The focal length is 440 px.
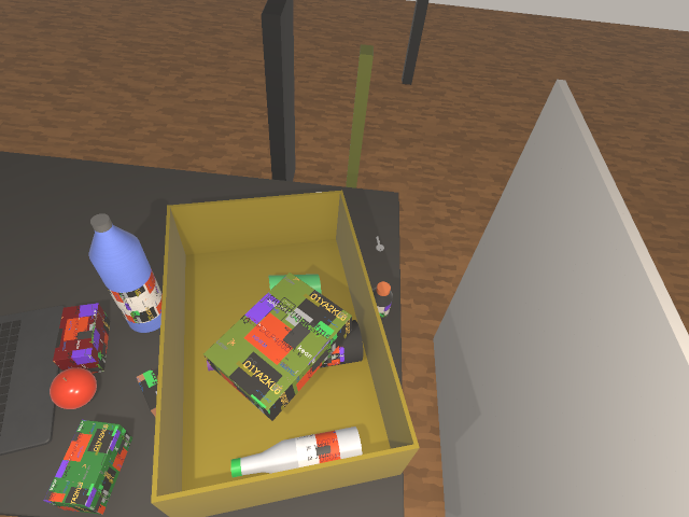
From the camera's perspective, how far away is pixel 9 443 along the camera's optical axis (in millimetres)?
797

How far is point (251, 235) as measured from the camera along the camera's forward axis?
110.2 centimetres

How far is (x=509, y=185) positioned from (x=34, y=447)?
1.26 m

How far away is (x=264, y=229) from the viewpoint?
1.10 metres

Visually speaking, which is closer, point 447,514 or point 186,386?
point 186,386

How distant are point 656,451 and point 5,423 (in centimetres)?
108.4

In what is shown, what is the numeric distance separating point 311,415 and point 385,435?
0.499 ft

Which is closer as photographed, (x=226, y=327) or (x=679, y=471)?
(x=679, y=471)

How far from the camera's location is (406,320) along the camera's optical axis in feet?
6.72

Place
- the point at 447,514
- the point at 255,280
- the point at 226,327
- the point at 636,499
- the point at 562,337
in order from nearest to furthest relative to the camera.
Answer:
the point at 636,499 < the point at 562,337 < the point at 226,327 < the point at 255,280 < the point at 447,514

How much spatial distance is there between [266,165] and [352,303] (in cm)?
181.0

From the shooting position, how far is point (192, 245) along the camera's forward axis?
3.558 ft

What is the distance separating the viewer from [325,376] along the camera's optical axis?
933mm

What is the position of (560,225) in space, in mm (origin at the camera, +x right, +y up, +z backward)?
(464, 71, -946)

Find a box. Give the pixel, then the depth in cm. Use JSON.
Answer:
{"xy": [89, 467], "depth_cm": 72.3}

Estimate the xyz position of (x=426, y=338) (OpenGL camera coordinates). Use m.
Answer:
(0.373, -0.364, -1.994)

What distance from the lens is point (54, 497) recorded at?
69.3 cm

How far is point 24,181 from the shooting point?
123.0 centimetres

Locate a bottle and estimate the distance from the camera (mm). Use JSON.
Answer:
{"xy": [300, 452], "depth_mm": 777}
